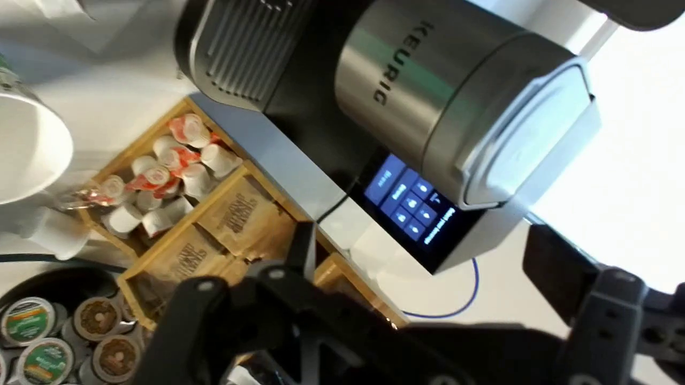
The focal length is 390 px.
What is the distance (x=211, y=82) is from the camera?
413 millimetres

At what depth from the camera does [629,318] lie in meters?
0.090

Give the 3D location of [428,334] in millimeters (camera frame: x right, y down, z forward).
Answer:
(20, 33, 92)

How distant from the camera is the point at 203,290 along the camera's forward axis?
0.104m

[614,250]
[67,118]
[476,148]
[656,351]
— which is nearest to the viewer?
[656,351]

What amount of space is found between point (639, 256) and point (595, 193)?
157 mm

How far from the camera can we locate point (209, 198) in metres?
0.384

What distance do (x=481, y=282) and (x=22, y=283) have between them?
819 mm

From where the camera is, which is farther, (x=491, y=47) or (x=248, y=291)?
(x=491, y=47)

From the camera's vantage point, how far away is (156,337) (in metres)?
0.088

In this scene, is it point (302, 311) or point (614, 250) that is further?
point (614, 250)

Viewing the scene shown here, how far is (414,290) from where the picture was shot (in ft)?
3.326

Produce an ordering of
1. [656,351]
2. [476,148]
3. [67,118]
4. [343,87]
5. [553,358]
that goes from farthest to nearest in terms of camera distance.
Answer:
[67,118]
[343,87]
[476,148]
[656,351]
[553,358]

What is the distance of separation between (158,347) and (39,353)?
443 mm

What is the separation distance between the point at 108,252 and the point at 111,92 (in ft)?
0.743

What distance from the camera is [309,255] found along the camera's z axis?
0.442ft

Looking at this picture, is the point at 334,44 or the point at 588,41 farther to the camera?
the point at 588,41

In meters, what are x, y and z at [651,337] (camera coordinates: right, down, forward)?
(0.088, 0.041, 0.113)

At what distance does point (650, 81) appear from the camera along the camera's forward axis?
85.6 centimetres

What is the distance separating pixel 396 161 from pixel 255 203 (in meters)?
0.144

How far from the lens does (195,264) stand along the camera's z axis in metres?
0.378

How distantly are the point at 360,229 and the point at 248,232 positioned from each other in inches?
27.44

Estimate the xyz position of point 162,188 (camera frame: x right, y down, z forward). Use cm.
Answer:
(-21.5, -0.6, 46.3)
